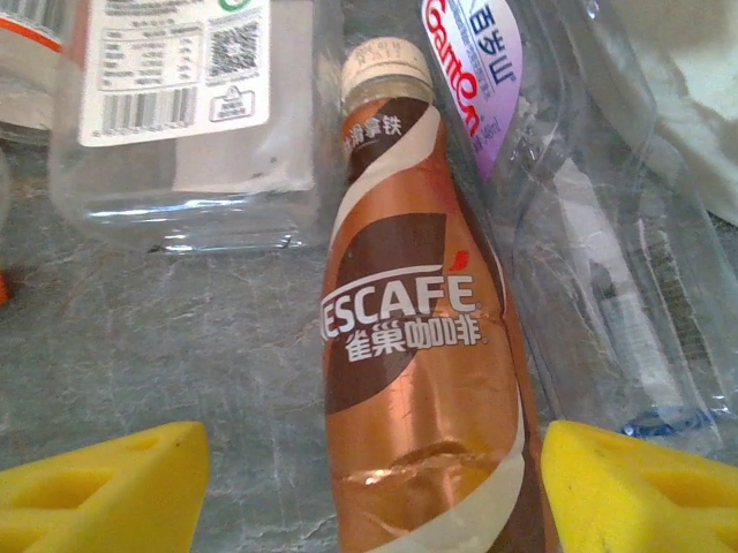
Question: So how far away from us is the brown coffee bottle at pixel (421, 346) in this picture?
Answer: I'd say 0.106 meters.

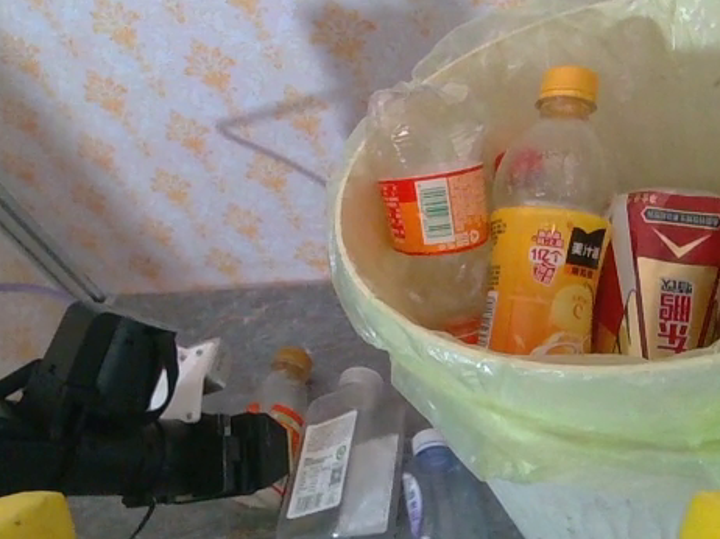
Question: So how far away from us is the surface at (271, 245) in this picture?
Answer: I'd say 0.741 meters.

